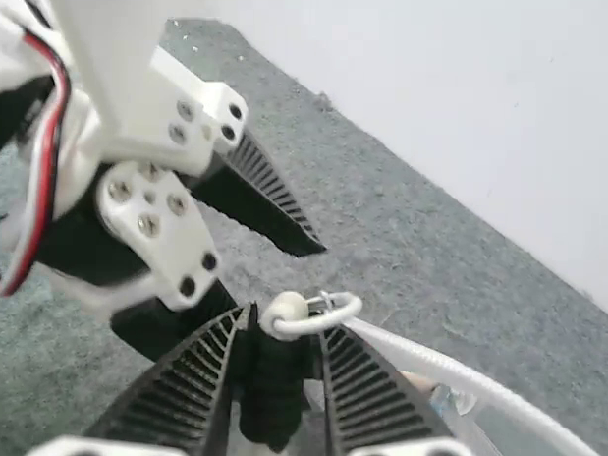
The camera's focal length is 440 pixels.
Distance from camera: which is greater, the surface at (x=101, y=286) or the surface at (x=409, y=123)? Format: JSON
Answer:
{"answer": "surface at (x=409, y=123)"}
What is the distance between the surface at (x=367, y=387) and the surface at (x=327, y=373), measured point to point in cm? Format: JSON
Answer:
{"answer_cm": 1.1}
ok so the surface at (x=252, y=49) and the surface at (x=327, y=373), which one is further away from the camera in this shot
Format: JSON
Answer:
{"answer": "surface at (x=252, y=49)"}
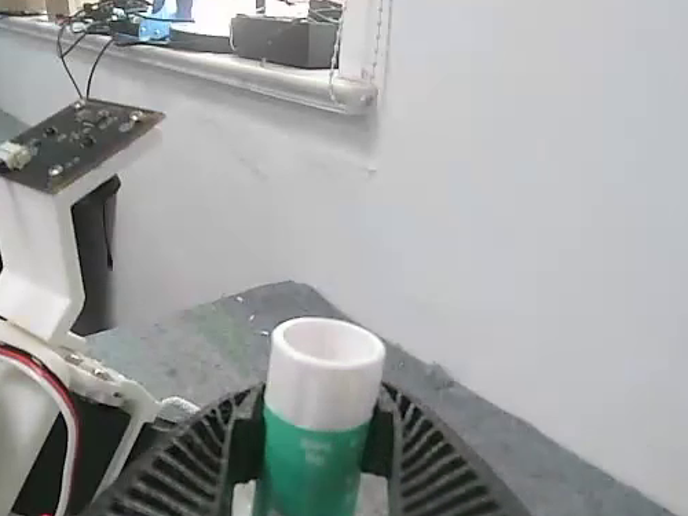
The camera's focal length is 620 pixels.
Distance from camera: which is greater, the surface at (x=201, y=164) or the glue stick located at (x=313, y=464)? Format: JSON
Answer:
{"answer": "surface at (x=201, y=164)"}
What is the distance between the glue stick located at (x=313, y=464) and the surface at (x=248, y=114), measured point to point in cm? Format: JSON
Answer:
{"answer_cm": 70.6}
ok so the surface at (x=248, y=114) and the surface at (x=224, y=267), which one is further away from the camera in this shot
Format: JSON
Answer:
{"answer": "surface at (x=224, y=267)"}
